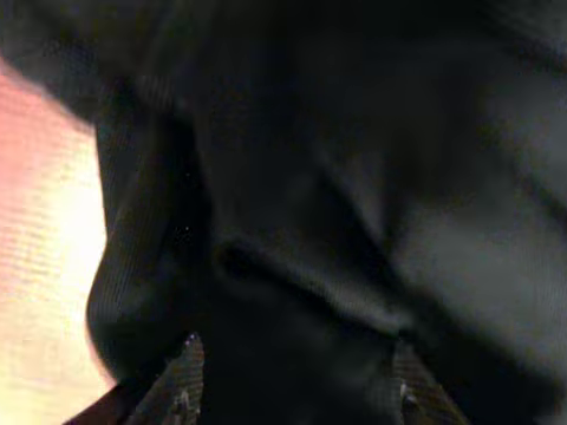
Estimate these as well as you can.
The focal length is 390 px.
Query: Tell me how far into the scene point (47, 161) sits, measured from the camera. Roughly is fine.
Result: 102 mm
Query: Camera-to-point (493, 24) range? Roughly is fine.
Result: 91 mm
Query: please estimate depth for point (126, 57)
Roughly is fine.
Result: 93 mm
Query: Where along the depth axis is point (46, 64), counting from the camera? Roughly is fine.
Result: 93 mm
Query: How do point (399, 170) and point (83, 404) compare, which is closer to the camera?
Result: point (399, 170)
